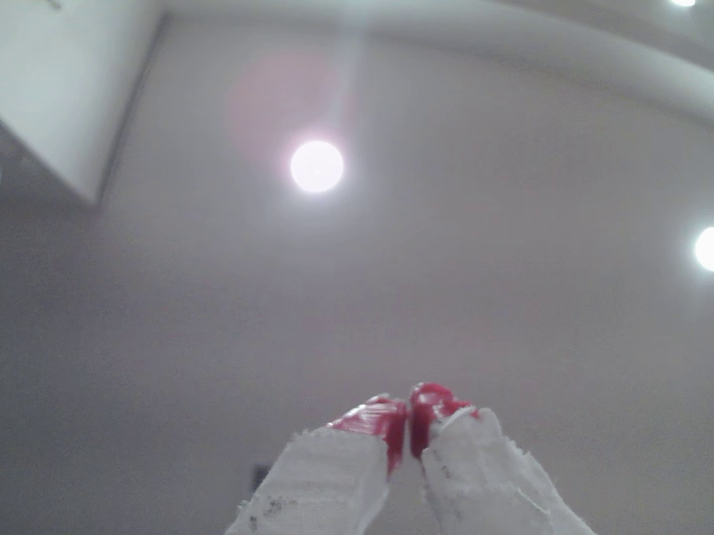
1. What distance is the spot at [185, 476] from the camera at? Roughly is fine.
96 centimeters
2. What distance is the spot at [712, 409] from the camera at? Roughly is fine.
103 centimeters
3. What distance is the spot at [44, 216] from the camera at? Roughly is fine.
106 centimeters
4. What distance is the spot at [535, 115] from the camera at? Roughly is fine.
116 centimeters
5. What distance is the spot at [409, 168] from the camera at? Roughly is fine.
112 centimeters
6. What distance is the spot at [235, 242] from the camera at? Roughly is fine.
107 centimeters
7. Tell me how far into the scene the spot at [428, 271] sits, measured from the camera. Roughly is fine.
107 centimeters
